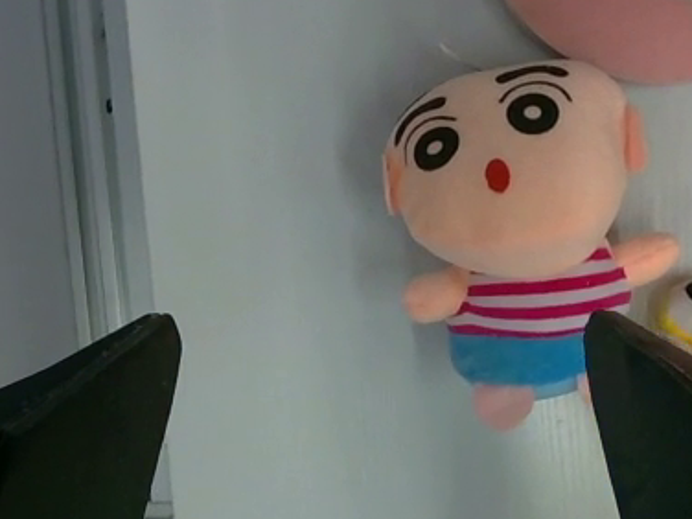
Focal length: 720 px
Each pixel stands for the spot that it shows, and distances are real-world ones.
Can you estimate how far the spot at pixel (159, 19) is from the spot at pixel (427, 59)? 16.0 centimeters
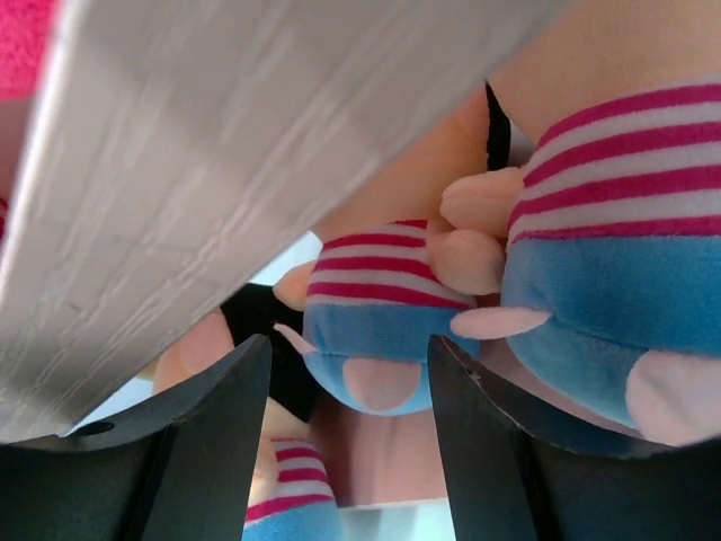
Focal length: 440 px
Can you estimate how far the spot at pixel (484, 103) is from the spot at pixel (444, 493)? 16.3 centimeters
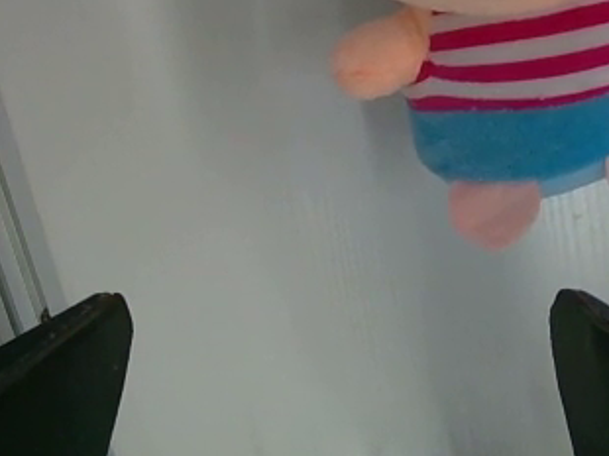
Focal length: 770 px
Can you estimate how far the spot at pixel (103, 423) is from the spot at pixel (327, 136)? 19.4 centimeters
